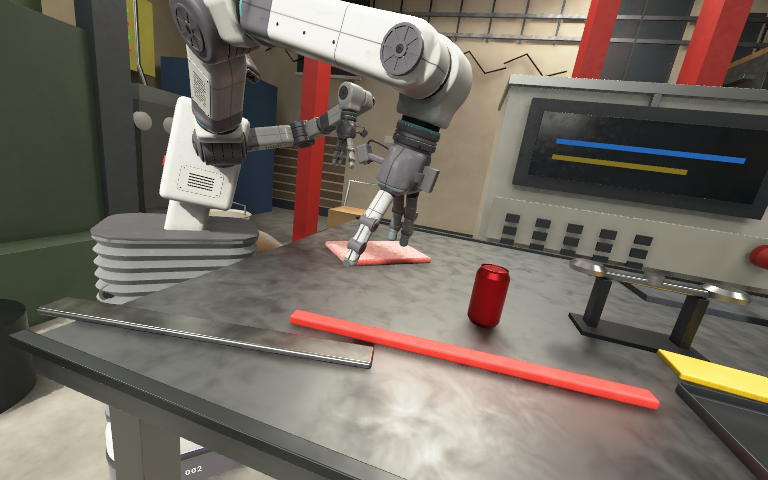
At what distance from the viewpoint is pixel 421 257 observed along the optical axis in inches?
40.55

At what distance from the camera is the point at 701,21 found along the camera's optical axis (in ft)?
8.32

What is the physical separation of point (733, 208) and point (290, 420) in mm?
2672

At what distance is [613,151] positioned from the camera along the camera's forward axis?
1898 millimetres

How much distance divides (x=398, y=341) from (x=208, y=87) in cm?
57.4

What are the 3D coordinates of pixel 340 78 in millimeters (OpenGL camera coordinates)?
(-770, 2859, -5312)

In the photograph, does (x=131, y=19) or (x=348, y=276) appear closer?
(x=348, y=276)

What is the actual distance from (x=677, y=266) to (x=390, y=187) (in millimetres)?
2435

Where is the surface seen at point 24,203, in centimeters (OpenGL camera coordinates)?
(-206.5, 21.0, -172.4)

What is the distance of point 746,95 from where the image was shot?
171.2 centimetres

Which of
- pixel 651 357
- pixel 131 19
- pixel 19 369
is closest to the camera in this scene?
pixel 651 357

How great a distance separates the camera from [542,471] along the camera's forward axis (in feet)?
1.12

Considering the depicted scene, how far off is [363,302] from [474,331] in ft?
0.82

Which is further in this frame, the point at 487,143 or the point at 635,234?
the point at 487,143

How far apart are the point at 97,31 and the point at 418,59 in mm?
2628

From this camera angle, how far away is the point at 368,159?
17.05 inches

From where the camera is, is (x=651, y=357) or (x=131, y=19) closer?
(x=651, y=357)

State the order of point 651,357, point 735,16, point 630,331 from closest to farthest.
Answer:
1. point 651,357
2. point 630,331
3. point 735,16

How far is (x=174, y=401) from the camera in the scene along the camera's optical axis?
346 mm

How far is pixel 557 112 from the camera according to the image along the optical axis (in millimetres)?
1939

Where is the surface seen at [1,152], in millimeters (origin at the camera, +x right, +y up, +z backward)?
(-2042, 467, -1603)

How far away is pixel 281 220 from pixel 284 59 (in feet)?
10.10

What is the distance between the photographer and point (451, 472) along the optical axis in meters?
0.33
